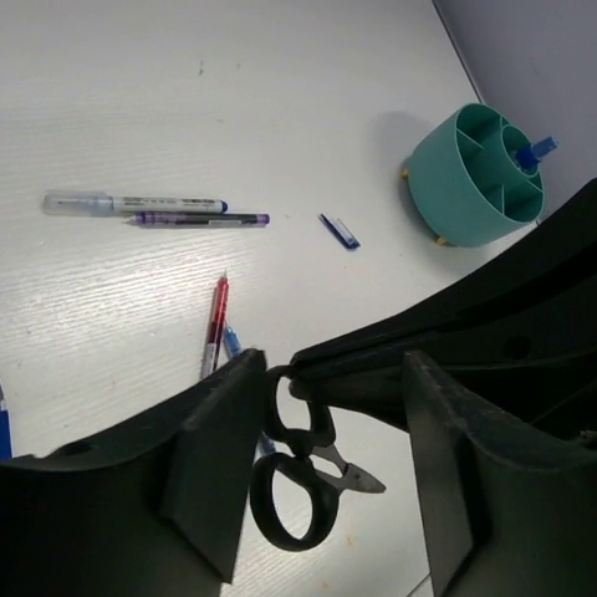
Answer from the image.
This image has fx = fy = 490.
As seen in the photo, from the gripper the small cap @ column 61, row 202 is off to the left.
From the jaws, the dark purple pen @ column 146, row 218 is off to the left as seen in the photo.
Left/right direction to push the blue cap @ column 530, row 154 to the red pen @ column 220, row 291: left.
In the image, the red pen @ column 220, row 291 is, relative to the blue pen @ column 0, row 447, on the right.
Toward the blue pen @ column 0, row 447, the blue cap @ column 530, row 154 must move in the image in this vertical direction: down.
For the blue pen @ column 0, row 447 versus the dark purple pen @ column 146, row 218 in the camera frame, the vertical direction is down.
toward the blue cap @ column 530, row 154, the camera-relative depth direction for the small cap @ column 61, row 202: farther
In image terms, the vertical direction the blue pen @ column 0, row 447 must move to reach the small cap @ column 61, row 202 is up.
